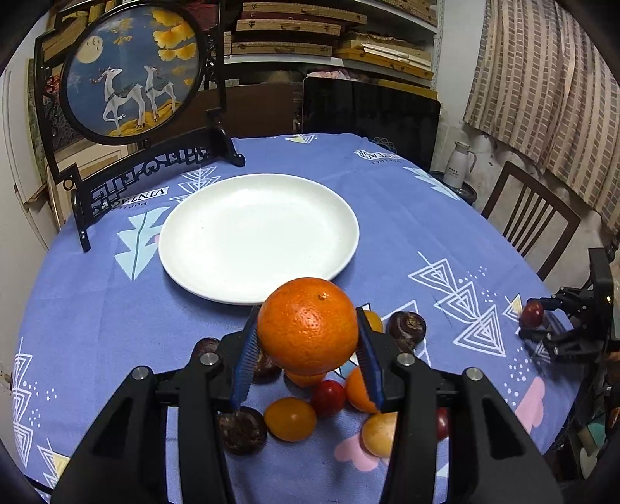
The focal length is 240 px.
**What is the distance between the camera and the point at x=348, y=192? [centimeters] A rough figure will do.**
The camera sees the point at x=348, y=192 at a depth of 42 centimeters.

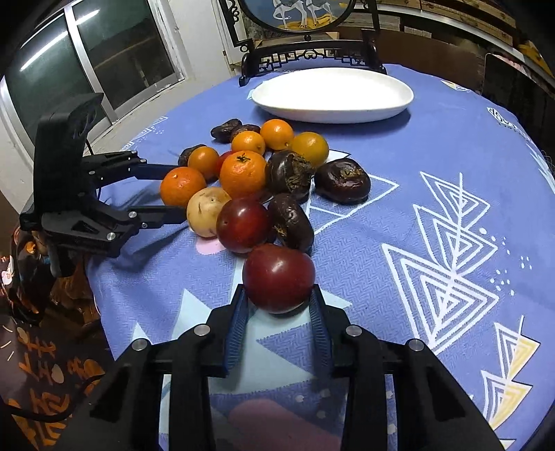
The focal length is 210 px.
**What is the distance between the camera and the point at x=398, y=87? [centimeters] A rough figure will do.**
The camera sees the point at x=398, y=87 at a depth of 25 centimeters.

